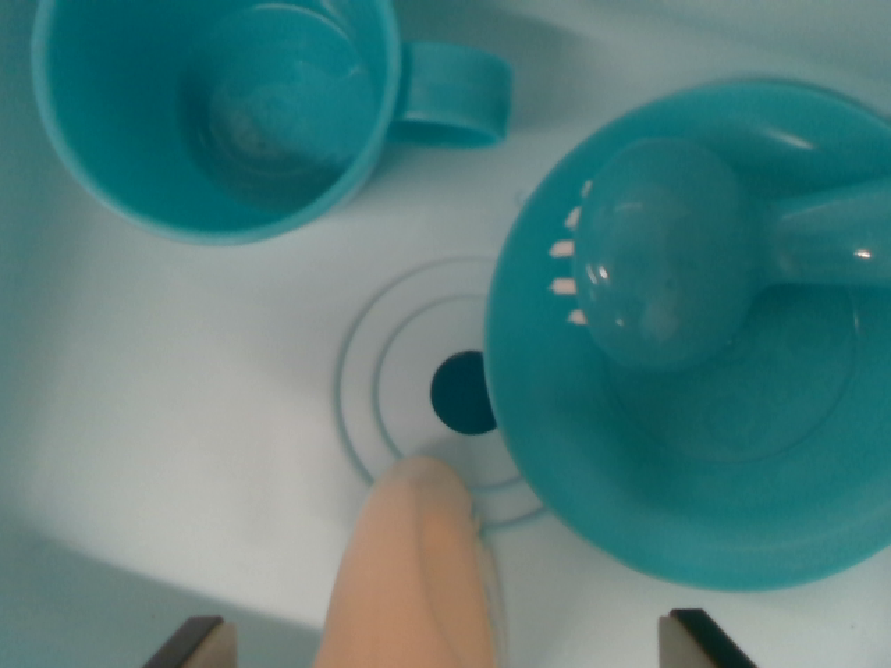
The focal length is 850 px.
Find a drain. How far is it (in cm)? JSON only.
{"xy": [464, 393], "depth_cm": 18.4}
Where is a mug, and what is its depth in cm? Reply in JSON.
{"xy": [223, 105], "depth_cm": 17.6}
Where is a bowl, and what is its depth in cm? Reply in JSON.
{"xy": [696, 459], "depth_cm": 17.2}
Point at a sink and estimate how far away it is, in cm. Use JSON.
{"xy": [167, 459], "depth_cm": 18.4}
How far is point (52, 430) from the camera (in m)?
0.18
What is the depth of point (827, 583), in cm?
17.8
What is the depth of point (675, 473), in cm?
17.2
